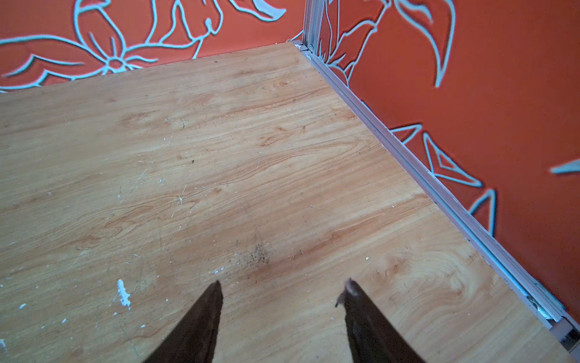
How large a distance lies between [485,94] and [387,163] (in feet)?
0.451

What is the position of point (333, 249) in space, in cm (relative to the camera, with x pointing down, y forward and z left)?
(7.9, 23.4, -5.8)

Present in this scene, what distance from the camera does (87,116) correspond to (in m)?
0.343

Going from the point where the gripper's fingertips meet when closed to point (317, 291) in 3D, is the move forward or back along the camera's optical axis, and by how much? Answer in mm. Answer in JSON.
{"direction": "forward", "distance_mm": 115}

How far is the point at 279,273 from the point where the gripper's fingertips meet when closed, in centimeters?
13.3

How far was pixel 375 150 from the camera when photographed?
0.319 m

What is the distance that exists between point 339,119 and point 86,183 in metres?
0.384

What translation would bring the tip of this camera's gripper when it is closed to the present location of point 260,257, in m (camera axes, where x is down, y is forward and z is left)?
(0.035, 0.132, 0.025)

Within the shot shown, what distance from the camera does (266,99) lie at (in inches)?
14.98

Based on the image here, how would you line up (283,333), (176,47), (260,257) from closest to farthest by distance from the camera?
(283,333) < (260,257) < (176,47)

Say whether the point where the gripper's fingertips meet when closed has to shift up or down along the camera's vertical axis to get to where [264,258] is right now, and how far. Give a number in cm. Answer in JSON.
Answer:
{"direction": "down", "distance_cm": 3.5}

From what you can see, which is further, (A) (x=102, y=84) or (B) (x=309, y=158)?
(A) (x=102, y=84)

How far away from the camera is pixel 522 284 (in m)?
0.256

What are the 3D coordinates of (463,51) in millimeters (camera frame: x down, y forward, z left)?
(-153, 267, -238)

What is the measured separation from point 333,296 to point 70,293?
0.864 feet

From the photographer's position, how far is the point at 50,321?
0.623 ft

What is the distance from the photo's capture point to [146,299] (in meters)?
0.201

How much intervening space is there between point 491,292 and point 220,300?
0.924 feet

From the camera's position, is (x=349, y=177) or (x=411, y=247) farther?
(x=349, y=177)

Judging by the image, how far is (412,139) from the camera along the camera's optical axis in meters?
0.373

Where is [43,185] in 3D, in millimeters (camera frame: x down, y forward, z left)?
(13, 268, 316)

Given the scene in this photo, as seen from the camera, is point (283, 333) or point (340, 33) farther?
point (340, 33)

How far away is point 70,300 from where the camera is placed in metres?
0.199

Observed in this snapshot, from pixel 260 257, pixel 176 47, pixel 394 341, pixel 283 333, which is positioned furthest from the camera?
pixel 176 47

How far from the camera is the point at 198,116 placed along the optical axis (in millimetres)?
349

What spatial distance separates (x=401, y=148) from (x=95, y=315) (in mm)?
479

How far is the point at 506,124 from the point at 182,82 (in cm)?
51.2
